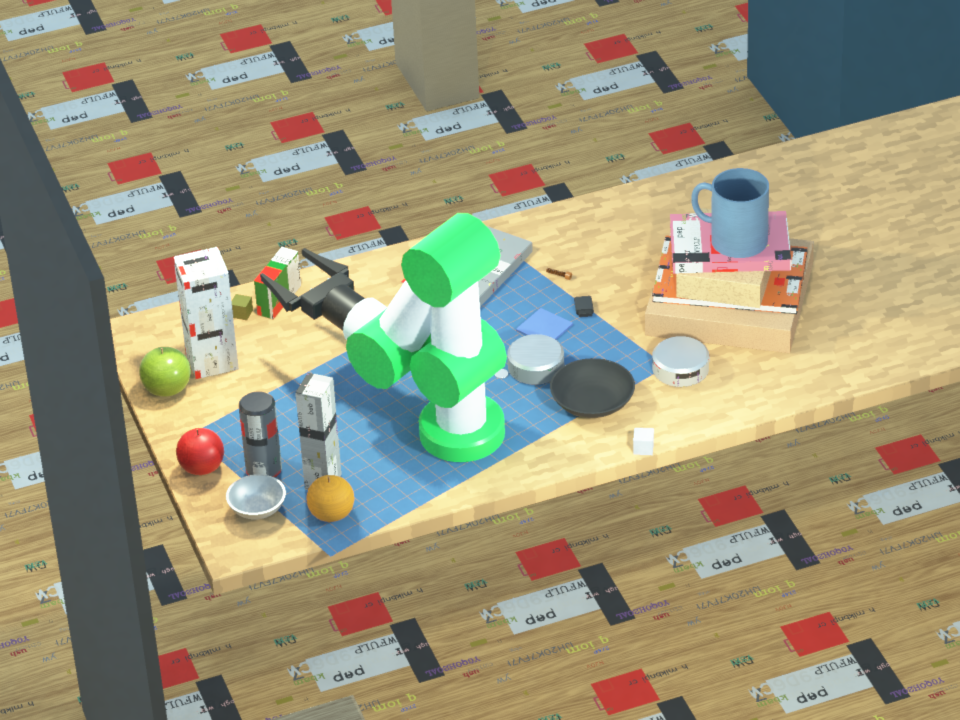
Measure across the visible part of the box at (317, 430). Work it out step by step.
Physical size ≈ 5.7 cm
Opposite edges: (299, 432), (337, 428)
Apparent size = sqrt((337 - 299)^2 + (432 - 428)^2) = 38 px
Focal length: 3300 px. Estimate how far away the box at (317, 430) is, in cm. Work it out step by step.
Depth = focal length * physical size / apparent size = 3300 * 5.7 / 38 = 495.0 cm
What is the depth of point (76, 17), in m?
7.216
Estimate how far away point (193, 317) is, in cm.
490.8
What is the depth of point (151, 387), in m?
4.922
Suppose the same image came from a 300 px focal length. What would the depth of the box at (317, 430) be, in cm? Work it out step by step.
Depth = focal length * physical size / apparent size = 300 * 5.7 / 38 = 45.0 cm
